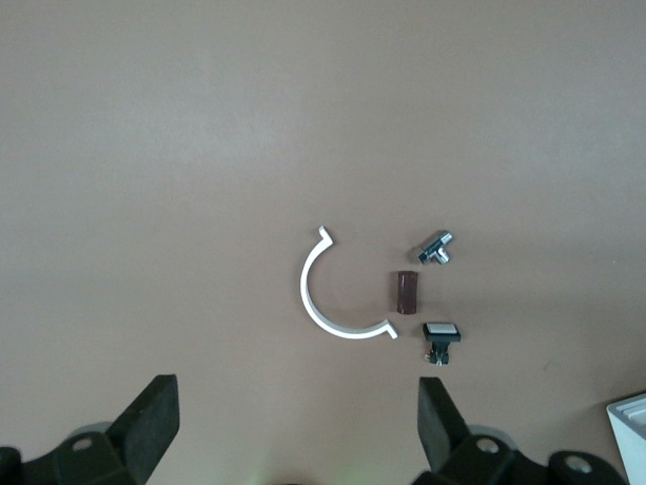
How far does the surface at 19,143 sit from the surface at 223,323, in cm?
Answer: 41.2 cm.
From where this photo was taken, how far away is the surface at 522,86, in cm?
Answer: 56.9 cm.
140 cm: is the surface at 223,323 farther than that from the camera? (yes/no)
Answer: No.
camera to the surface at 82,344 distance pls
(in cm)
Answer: 66.4 cm.
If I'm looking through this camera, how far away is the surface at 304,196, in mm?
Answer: 608 mm.
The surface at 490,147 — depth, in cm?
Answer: 58.4 cm.
